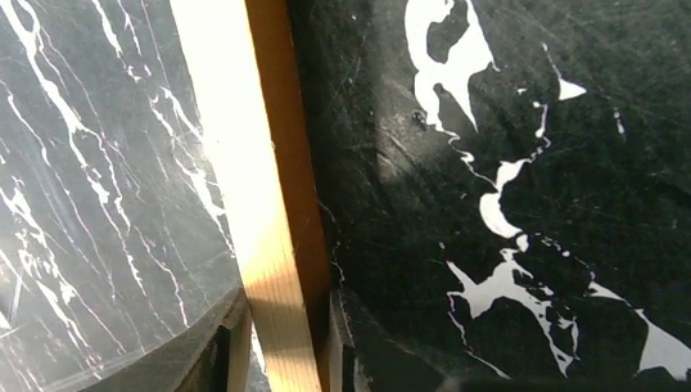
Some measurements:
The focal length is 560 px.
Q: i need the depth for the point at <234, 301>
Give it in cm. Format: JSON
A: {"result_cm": 13.6}
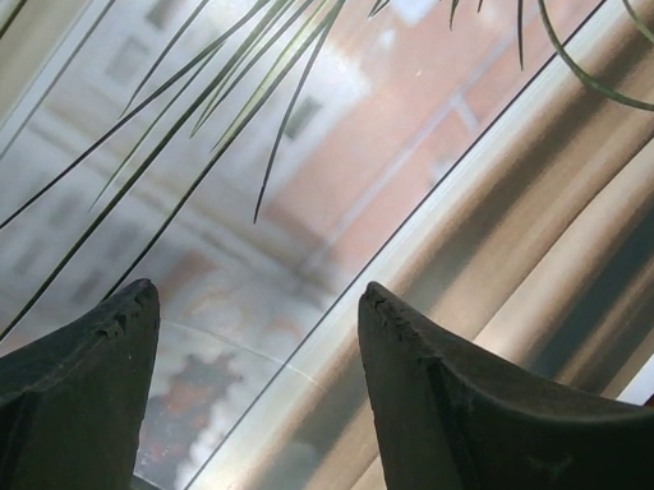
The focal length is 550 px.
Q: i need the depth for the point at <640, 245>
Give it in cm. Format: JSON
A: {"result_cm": 20.4}
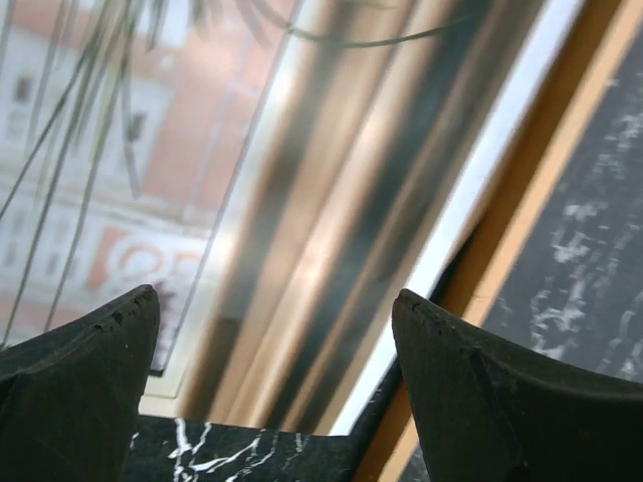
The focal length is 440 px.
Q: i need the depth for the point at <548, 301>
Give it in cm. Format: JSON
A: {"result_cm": 30.6}
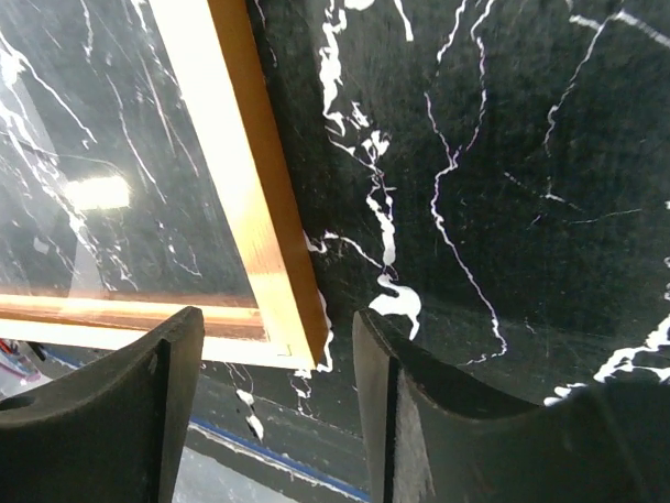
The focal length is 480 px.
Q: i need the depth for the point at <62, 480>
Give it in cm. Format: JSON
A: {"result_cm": 5.5}
